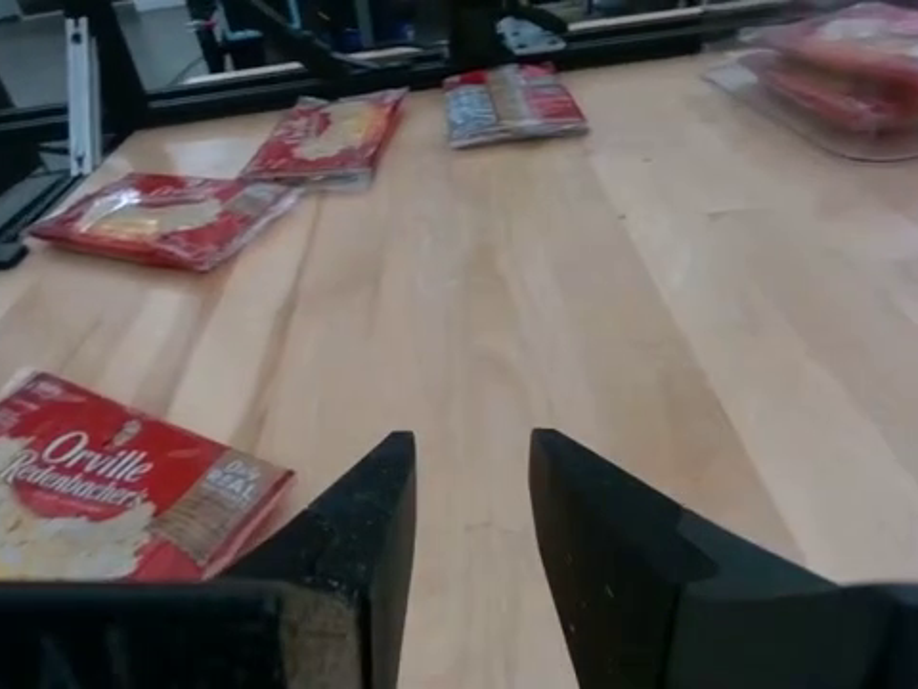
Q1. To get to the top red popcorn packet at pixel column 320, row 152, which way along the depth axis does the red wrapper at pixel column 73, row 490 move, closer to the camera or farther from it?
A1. farther

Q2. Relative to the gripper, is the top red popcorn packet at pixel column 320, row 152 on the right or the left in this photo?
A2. left

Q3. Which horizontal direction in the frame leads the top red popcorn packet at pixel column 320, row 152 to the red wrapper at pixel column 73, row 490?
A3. left

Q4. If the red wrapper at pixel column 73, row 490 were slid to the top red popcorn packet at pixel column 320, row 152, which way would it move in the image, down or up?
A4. up

